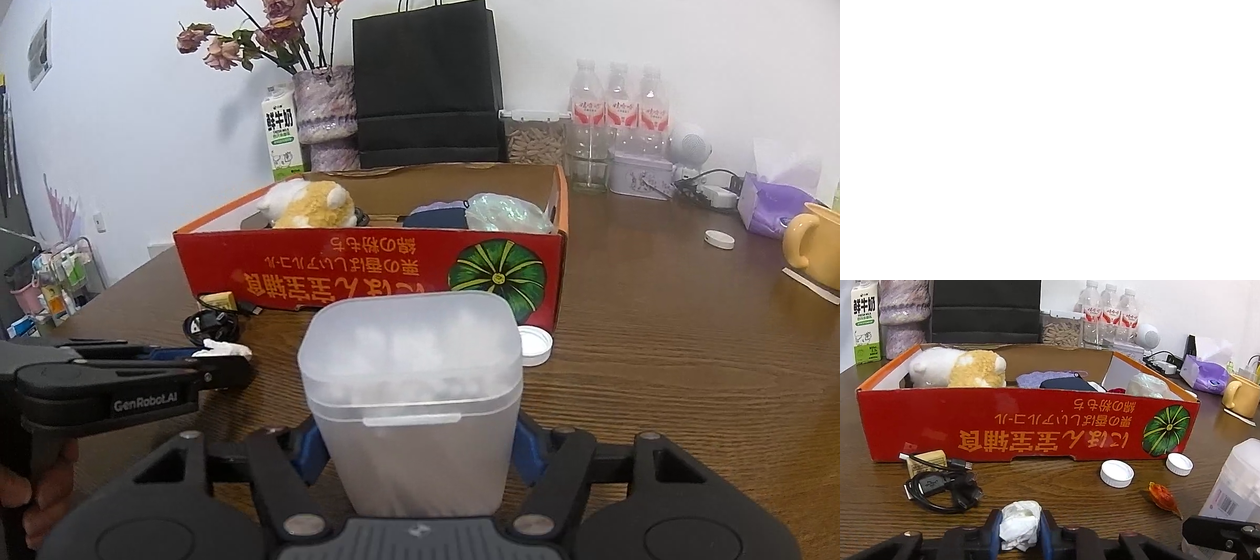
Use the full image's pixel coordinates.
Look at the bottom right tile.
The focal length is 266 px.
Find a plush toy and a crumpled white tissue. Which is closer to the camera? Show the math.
Plush toy: pixel (960, 369), depth ≈ 27.0 cm
Crumpled white tissue: pixel (1019, 525), depth ≈ 13.8 cm
Comparison: 13.8 < 27.0
Closer to the camera: crumpled white tissue
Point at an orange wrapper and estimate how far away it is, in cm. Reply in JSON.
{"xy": [1164, 499], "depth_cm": 19.0}
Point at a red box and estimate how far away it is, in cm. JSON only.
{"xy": [1024, 426], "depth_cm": 21.7}
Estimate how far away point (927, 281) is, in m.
0.52
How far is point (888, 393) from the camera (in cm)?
18.5
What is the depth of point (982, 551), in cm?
9.5
